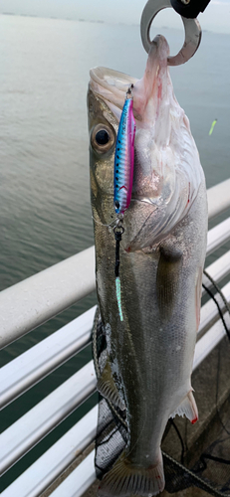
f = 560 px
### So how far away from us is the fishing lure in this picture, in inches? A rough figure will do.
The range from the camera to the fishing lure is 13 in.

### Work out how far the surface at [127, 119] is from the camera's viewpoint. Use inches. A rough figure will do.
The surface at [127, 119] lies at roughly 13 in from the camera.

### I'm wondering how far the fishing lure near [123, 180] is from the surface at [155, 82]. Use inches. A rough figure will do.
Going straight from the surface at [155, 82] to the fishing lure near [123, 180] covers 3 in.

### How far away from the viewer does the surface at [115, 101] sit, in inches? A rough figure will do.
The surface at [115, 101] is at a depth of 15 in.

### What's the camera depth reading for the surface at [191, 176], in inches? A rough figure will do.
The surface at [191, 176] is at a depth of 15 in.

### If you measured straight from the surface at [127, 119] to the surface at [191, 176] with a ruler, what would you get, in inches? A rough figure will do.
The real-world distance between the surface at [127, 119] and the surface at [191, 176] is approximately 3 in.

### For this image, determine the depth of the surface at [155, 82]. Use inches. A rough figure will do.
As far as I can tell, the surface at [155, 82] is 14 in from the camera.

